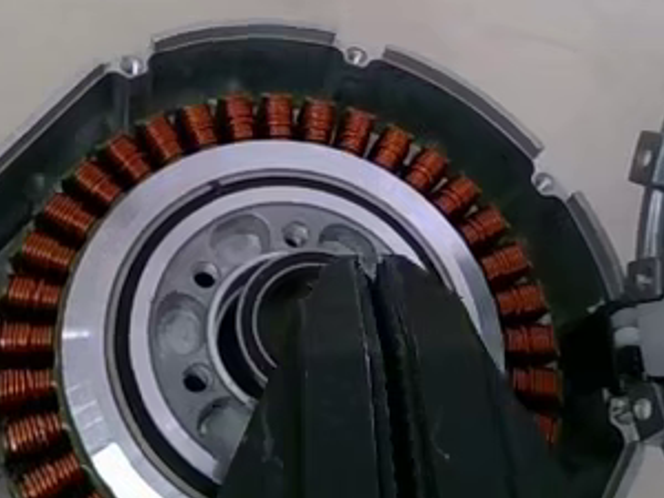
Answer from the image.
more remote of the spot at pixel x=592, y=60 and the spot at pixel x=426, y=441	spot at pixel x=592, y=60
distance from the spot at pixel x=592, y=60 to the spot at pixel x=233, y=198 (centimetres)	9.3
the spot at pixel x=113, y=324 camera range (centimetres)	10.6
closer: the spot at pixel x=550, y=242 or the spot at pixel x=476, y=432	spot at pixel x=476, y=432
